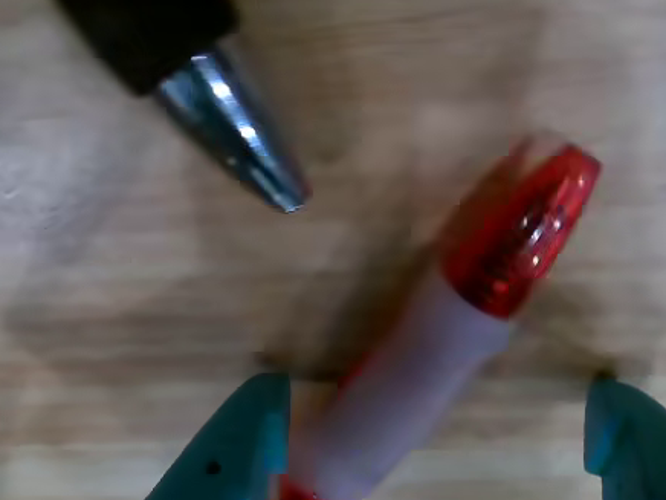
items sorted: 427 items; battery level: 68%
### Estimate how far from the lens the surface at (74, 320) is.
About 121 mm

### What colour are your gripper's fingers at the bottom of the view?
Teal

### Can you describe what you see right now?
A blurry close-up of a wood-grained surface with a red-and-white pen-like object between two gripper fingers and a dark object with a shiny metal tip at the upper left.

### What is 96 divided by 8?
12

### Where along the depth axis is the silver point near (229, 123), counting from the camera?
About 98 mm

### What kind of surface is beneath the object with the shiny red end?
A wood-grained surface

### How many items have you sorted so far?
427 items

